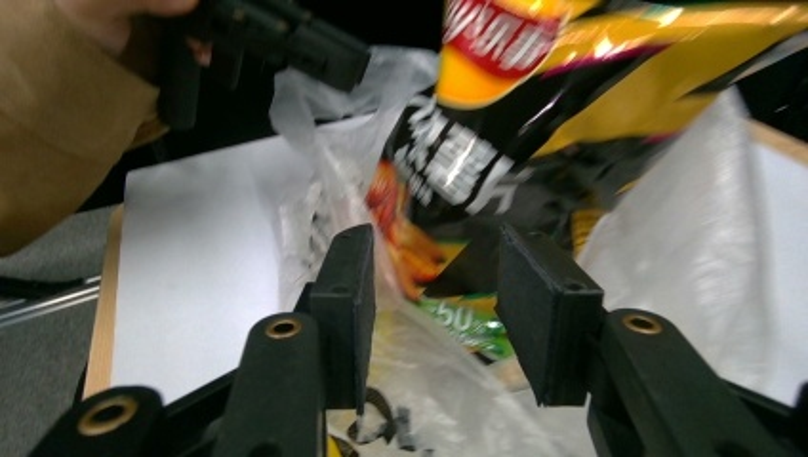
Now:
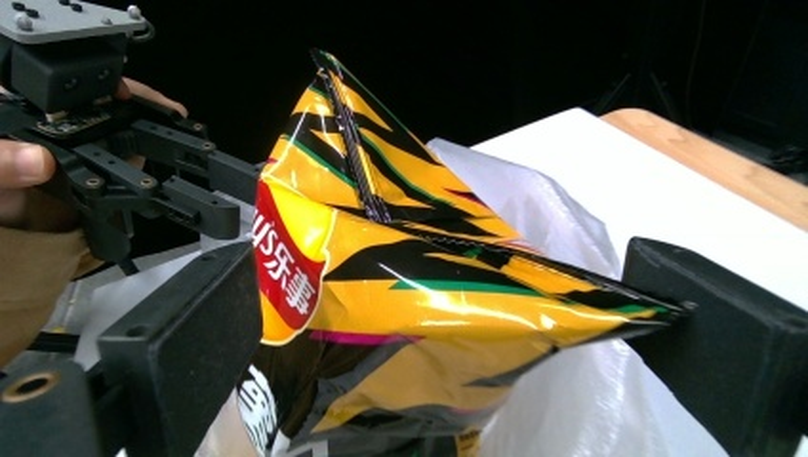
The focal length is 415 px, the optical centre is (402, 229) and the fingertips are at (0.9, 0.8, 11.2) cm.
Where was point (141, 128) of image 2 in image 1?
out of view
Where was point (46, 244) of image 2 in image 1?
[137, 91]
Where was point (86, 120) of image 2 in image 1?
out of view
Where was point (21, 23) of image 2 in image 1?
out of view
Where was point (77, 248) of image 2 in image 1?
[151, 108]
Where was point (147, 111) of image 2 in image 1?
out of view
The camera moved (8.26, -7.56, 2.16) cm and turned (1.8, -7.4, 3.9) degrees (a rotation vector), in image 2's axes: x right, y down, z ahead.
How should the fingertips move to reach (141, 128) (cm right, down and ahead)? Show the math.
In image 1: out of view, so can't triangulate
Depth ~ 21.9 cm
Right of the camera = (x - centre x) * depth / focal length = (141 - 402) * 21.9 / 415 = -13.8 cm
Down from the camera = (y - centre y) * depth / focal length = (128 - 229) * 21.9 / 415 = -5.3 cm
From the fingertips = (right, down, depth) - fingertips = (-13.8, -5.3, 21.9) - (0.9, 0.8, 11.2) = (-14.7, -6.1, 10.7) cm
Between the fingers? no
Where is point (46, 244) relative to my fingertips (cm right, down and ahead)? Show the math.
In image 1: (137, 91)
Lens distortion: small
Corrected for the turn = (137, 91) rotated by (-1.8, 7.4, -3.9) degrees = (202, 129)
Parallax in x = 202 - 46 = 156 px
Pixels from centre = 202 - 402 = -200 px
Depth = (focal length * move right - pixels from centre * move ahead) / parallax = (415 * 8.26 - (-200) * 2.16) / 156 = (3427.9 - (-432)) / 156 = 3859.9 / 156 = 24.7 cm
Right of the camera ~ -21.4 cm
Down from the camera ~ 0.9 cm
From the fingertips = (right, down, depth) - fingertips = (-21.4, 0.9, 24.7) - (0.9, 0.8, 11.2) = (-22.3, 0.1, 13.5) cm
Between the fingers? no
